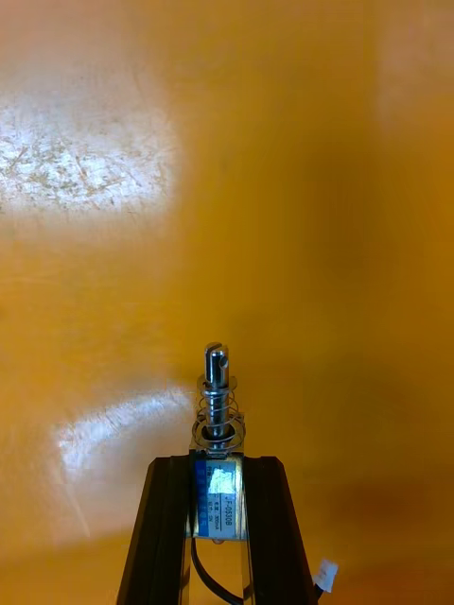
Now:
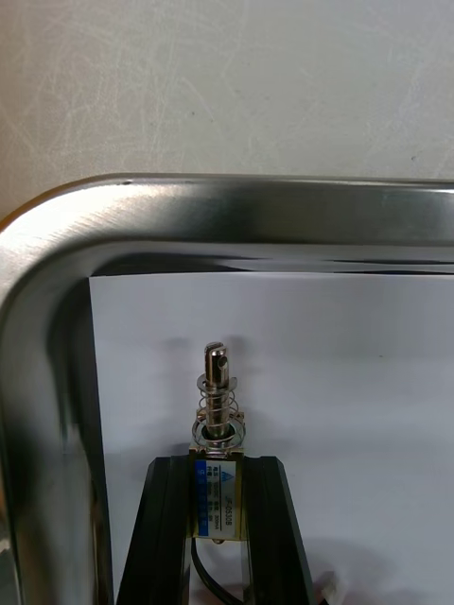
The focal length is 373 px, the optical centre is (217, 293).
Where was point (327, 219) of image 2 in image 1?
out of view
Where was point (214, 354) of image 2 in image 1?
moved
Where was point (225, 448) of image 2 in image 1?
moved
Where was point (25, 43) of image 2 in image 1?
out of view
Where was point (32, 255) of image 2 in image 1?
out of view
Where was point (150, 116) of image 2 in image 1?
out of view
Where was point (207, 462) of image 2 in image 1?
moved
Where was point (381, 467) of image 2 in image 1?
out of view
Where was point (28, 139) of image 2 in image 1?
out of view
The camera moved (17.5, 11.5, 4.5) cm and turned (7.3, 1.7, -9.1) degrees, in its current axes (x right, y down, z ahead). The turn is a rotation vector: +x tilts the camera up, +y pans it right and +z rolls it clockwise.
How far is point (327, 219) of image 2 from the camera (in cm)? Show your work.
In image 1: out of view, so can't triangulate
Depth by eye ≈ 6.9 cm
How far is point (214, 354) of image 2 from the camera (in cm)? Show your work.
In image 1: it moved, so can't triangulate
Depth by eye ≈ 9.2 cm
